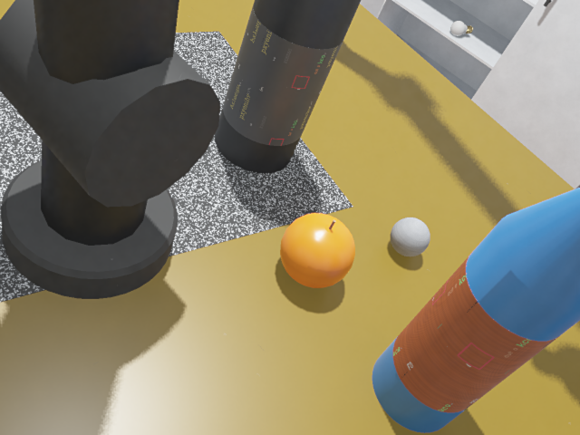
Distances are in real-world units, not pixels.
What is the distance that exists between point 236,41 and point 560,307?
1.843 ft

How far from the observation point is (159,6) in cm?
30.7

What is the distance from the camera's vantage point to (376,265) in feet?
1.876

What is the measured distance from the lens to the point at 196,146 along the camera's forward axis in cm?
39.8

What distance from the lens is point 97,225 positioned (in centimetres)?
42.3

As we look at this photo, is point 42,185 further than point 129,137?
Yes

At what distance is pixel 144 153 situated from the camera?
1.185 ft

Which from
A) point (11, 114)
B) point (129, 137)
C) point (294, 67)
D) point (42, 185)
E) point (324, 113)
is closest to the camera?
point (129, 137)

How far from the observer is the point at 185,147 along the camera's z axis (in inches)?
15.32

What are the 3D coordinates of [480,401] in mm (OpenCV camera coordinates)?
(167, 161, 504)

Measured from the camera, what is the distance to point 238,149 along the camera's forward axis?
0.587 m

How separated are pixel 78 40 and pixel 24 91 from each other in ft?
0.221

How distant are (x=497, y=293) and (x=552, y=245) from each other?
0.045 m

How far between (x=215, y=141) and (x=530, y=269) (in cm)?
37.3

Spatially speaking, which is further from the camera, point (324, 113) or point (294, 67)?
point (324, 113)

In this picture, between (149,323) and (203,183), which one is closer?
(149,323)

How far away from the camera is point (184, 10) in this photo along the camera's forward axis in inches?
30.32

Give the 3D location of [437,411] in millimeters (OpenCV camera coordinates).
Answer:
(112, 148, 437)

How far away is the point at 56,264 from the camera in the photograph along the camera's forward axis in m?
0.419

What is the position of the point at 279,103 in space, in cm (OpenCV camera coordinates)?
(-1.0, -10.7, 53.9)

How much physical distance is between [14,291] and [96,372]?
0.090 meters

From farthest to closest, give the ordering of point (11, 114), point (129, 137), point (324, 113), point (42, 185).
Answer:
point (324, 113) > point (11, 114) > point (42, 185) > point (129, 137)

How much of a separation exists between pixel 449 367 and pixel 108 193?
0.849 ft
